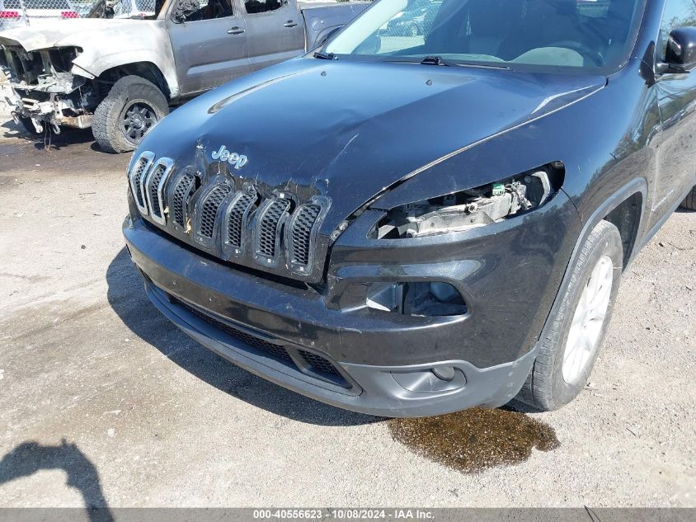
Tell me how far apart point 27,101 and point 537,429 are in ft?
23.2

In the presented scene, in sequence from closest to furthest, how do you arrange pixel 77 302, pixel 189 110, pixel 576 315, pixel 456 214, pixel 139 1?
pixel 456 214 < pixel 576 315 < pixel 189 110 < pixel 77 302 < pixel 139 1

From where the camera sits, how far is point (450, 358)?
2006 millimetres

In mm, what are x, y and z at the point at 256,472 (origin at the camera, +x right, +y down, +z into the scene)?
(-368, 856, 2431)

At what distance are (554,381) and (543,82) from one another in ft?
4.10

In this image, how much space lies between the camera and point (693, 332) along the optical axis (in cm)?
324

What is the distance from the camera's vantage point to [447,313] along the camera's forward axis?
6.59ft

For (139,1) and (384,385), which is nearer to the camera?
(384,385)

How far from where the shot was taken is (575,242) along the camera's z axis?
2159 millimetres

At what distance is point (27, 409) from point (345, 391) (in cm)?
167

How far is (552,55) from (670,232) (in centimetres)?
228

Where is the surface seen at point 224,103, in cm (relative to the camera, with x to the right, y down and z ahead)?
(-58, -75, 286)

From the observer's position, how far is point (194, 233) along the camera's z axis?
2.38m

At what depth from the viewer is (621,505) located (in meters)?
2.22

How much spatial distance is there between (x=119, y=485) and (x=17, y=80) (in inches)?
271

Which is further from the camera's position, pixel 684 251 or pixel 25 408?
pixel 684 251

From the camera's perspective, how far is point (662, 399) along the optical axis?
2.75 meters

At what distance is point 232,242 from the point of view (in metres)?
2.25

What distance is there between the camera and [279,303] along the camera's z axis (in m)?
2.09

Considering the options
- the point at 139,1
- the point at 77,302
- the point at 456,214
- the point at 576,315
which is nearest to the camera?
the point at 456,214

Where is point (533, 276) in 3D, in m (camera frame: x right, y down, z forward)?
(0.63, 0.05, 2.03)

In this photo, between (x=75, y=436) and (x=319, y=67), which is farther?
(x=319, y=67)

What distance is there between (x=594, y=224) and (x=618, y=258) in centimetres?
47
